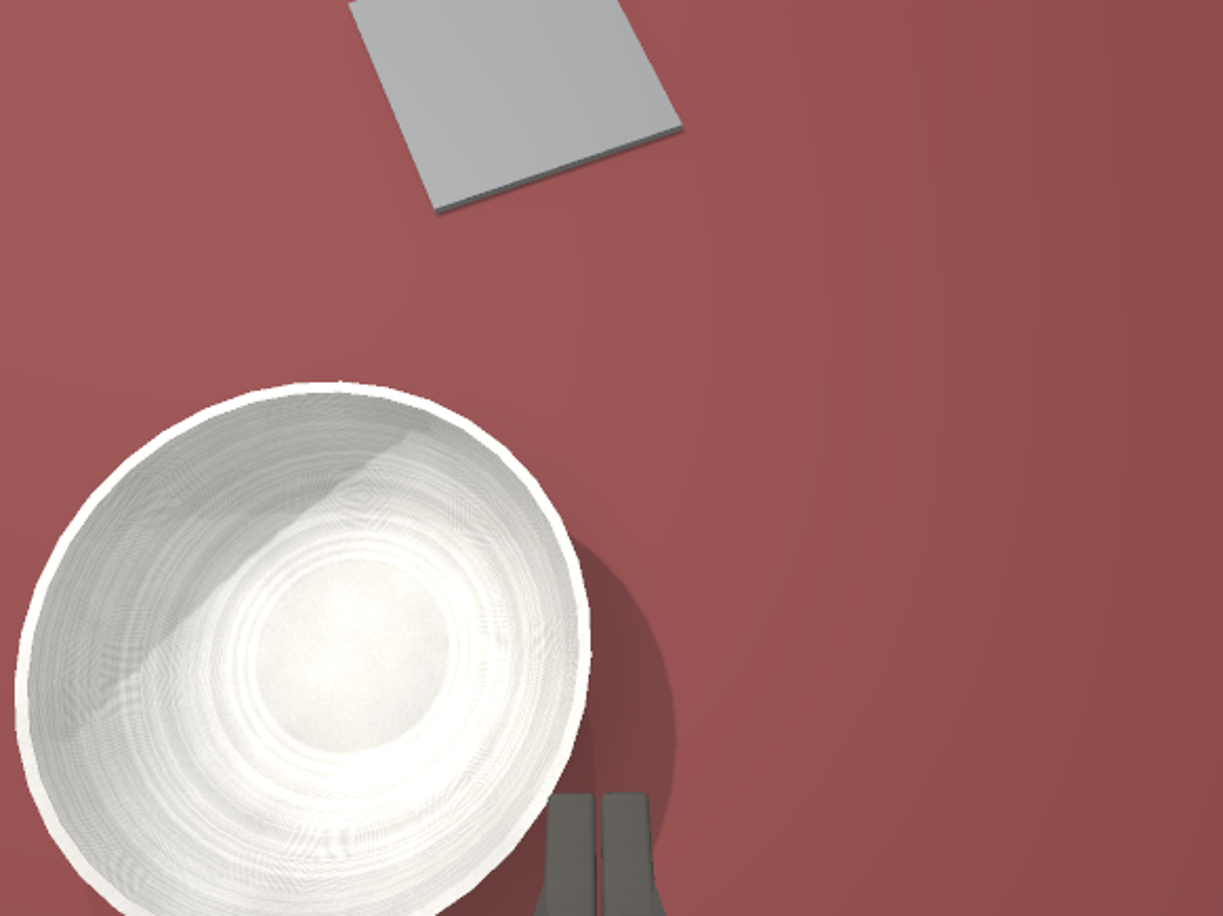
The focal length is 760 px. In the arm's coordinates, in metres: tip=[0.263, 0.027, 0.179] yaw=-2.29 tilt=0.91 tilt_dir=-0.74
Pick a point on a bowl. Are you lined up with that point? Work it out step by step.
Bowl: pixel (303, 671)
Where the gripper would land if lowered straight down: (589, 759)
Offset right in the picture: about -0.084 m
Offset up in the picture: about 0.026 m
Picture right, in the arm's axes = (cos(yaw), sin(yaw)) = (cos(-2.29), sin(-2.29)) = (-0.659, -0.752)
Picture up, in the arm's axes = (-sin(yaw), cos(yaw)) = (0.752, -0.659)
Move = offset right * picture right + offset up * picture up = -0.084 * (-0.659, -0.752) + 0.026 * (0.752, -0.659) = (0.075, 0.046) m
Target = tip + move = (0.263, 0.027) + (0.075, 0.046) = (0.338, 0.073) m
Distance to move = sqrt(0.075^2 + 0.046^2) = 0.088 m
Lined up (within 0.02 m)? 0.088 >= 0.02, so no
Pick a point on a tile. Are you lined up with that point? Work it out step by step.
Tile: pixel (511, 89)
Where the gripper would land if lowered straight down: (589, 759)
Offset right in the picture: about -0.026 m
Offset up in the picture: about 0.233 m
Picture right, in the arm's axes = (cos(yaw), sin(yaw)) = (cos(-2.29), sin(-2.29)) = (-0.659, -0.752)
Picture up, in the arm's axes = (-sin(yaw), cos(yaw)) = (0.752, -0.659)
Move = offset right * picture right + offset up * picture up = -0.026 * (-0.659, -0.752) + 0.233 * (0.752, -0.659) = (0.192, -0.134) m
Target = tip + move = (0.263, 0.027) + (0.192, -0.134) = (0.455, -0.107) m
Distance to move = sqrt(0.192^2 + (-0.134)^2) = 0.234 m
Lined up (within 0.02 m)? 0.234 >= 0.02, so no
